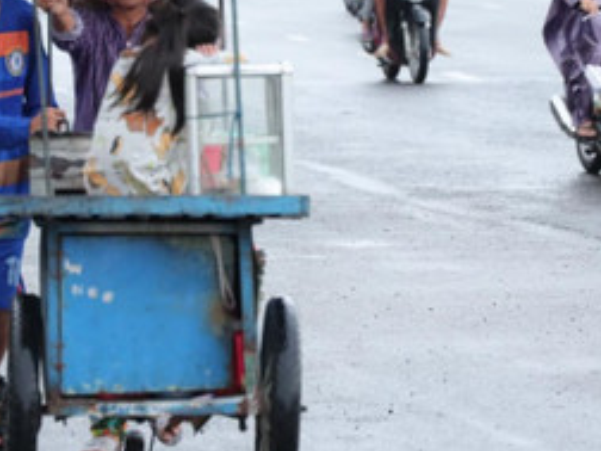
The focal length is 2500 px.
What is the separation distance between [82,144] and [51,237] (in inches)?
15.1

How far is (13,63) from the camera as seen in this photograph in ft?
21.2

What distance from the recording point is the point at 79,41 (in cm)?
686

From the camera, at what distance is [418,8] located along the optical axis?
20.8 metres

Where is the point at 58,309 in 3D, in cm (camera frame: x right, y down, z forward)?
(-59, 20, 608)

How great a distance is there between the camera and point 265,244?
1135 centimetres

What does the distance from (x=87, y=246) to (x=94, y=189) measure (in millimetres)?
240

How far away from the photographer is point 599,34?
46.8 feet

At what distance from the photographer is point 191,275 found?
610cm

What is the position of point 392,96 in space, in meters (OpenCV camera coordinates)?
(0.72, -1.01, 19.62)

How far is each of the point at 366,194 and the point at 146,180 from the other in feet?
23.7

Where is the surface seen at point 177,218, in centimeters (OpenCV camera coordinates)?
(-29, -2, 596)

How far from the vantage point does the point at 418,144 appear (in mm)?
16026

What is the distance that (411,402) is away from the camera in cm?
775

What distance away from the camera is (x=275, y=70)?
612 cm

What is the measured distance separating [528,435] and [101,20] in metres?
1.71
